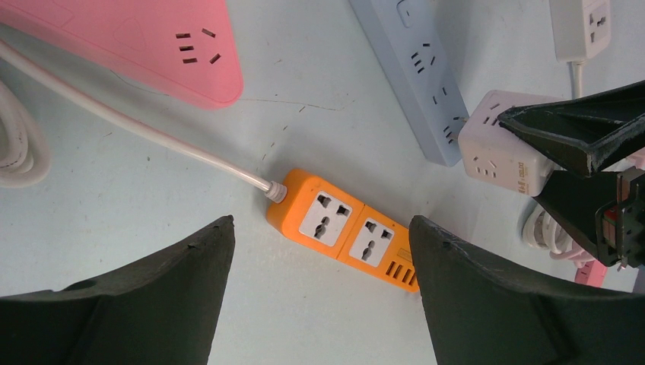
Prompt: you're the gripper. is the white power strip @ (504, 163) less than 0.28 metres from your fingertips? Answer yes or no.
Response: yes

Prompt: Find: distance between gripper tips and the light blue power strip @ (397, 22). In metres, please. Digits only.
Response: 0.174

